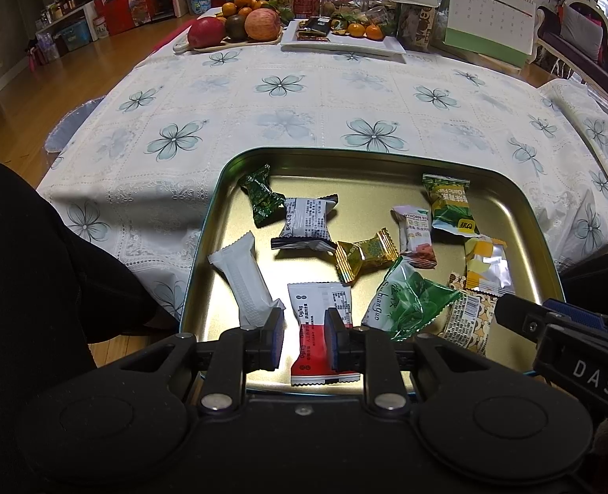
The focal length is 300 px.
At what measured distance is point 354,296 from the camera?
0.227 m

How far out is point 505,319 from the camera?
140mm

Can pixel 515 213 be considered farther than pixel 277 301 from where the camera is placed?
Yes

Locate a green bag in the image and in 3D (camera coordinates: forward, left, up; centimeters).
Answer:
(410,300), at (19.2, -7.4, -3.7)

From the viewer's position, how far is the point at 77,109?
1.671 ft

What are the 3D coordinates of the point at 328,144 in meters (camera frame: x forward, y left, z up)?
(0.329, -0.028, 0.120)

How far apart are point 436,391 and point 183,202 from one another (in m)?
0.304

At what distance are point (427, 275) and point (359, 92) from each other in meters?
0.306

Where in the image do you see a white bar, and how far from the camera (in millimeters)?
(245, 279), 211 millimeters

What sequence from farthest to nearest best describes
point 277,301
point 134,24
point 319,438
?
1. point 134,24
2. point 277,301
3. point 319,438

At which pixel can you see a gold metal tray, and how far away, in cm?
(365,168), 28.2 cm

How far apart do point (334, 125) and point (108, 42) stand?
9.665ft

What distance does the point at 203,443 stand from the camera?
0.152 ft

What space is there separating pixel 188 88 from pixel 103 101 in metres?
0.200

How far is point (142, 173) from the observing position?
30.4 centimetres

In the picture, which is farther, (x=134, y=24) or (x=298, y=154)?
(x=134, y=24)

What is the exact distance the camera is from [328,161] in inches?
10.99

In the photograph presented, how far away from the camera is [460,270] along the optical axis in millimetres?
237

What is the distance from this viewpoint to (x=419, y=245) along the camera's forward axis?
235 mm

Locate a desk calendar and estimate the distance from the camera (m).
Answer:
[489, 25], 0.438 m

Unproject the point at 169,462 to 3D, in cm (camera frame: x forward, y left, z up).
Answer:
(4.0, 2.5, -4.0)
